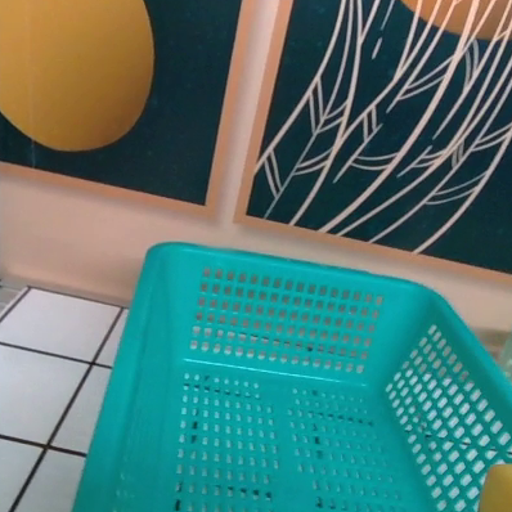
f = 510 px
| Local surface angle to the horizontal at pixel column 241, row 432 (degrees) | 1 |
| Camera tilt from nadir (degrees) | 67 |
